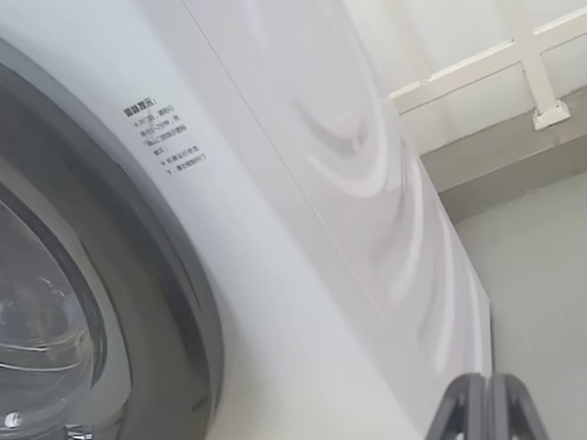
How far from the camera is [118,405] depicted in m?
0.527

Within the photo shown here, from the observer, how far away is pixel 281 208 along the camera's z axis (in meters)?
0.459

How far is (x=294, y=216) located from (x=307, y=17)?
271mm

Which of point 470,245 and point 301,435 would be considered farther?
point 470,245

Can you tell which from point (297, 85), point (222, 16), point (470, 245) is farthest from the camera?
point (470, 245)

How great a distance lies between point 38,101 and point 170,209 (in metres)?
0.094

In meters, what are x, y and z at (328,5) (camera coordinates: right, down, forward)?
(0.041, -0.228, 0.753)

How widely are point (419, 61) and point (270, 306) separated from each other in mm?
1018

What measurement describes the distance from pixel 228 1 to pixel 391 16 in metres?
0.909

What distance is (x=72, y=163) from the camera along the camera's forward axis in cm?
42.2

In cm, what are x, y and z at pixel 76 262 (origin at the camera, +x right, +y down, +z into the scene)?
(-14.0, 3.1, 47.5)

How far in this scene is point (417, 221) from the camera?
74.8cm

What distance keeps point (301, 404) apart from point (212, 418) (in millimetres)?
70

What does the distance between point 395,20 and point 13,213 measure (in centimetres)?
101.6

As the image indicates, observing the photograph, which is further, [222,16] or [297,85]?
[297,85]

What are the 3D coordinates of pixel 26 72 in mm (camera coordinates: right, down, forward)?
(-146, -79, 430)

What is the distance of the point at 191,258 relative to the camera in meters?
0.466

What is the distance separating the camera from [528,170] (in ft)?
3.961

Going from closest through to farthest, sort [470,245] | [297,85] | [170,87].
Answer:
1. [170,87]
2. [297,85]
3. [470,245]

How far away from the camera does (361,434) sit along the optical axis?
20.68 inches

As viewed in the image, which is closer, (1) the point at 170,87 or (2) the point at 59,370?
(1) the point at 170,87

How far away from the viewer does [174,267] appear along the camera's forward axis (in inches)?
17.50

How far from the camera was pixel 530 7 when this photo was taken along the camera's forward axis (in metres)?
1.274
